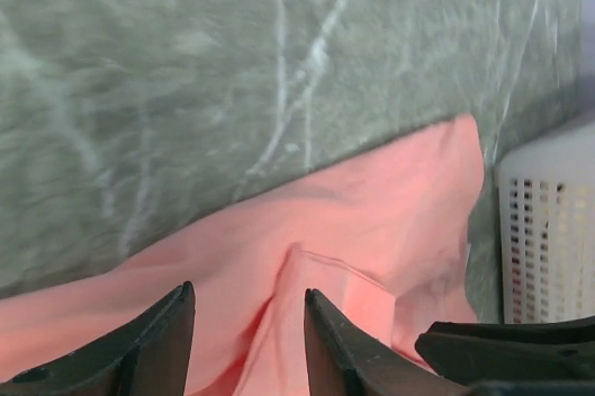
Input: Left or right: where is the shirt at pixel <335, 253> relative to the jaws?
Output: I'd say right.
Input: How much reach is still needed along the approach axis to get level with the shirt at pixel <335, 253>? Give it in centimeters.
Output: About 8.0 centimeters along the axis.
